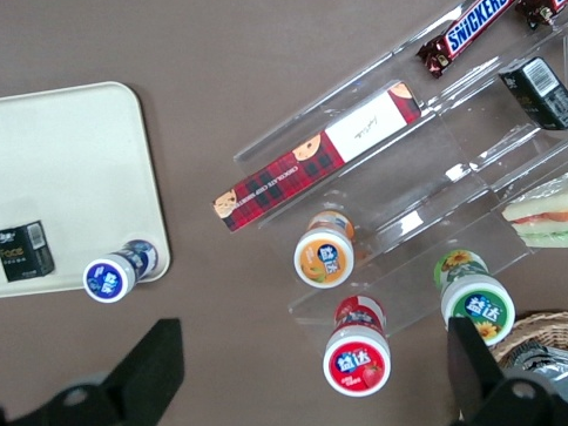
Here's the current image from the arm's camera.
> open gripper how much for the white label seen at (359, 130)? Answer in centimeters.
3.9
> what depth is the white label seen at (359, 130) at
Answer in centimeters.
45.4
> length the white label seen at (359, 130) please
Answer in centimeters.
7.3
